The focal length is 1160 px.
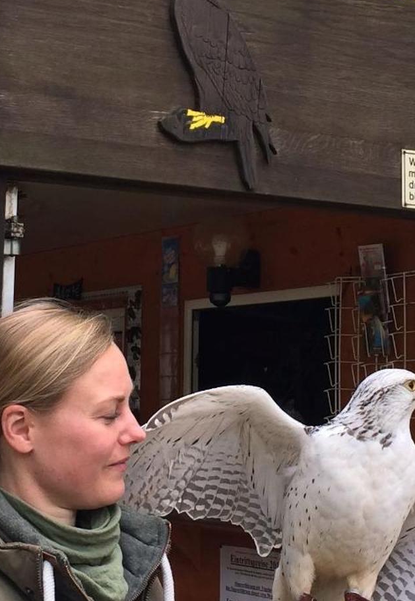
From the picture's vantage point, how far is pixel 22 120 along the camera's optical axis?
9.99ft

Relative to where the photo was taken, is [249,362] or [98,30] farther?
[249,362]

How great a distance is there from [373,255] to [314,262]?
42 centimetres

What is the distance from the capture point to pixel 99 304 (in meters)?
6.45

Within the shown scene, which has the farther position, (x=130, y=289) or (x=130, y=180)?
(x=130, y=289)

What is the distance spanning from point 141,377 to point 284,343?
103 cm

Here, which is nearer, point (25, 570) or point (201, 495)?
point (25, 570)

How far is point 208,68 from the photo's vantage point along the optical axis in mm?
3370

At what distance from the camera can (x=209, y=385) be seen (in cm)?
565

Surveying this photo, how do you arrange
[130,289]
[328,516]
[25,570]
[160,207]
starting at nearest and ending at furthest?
[25,570] < [328,516] < [160,207] < [130,289]

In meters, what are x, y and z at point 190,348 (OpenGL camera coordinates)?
(-0.09, -0.24, -5.79)

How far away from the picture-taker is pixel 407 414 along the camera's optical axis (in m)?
3.04

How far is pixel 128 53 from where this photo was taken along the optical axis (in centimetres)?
324

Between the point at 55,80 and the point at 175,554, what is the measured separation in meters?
3.09

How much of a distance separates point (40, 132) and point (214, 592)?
2943 millimetres

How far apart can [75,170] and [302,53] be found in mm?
944

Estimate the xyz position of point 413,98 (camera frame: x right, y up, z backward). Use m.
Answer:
(0.70, 0.69, -3.91)

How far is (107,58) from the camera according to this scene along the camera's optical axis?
10.5 ft

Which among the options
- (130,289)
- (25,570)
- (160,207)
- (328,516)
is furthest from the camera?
(130,289)

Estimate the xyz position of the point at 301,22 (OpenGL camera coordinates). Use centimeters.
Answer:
(30, 89, -364)

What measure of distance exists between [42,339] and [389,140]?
8.17ft

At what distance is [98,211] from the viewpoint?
5194 mm

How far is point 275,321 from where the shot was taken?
5400mm
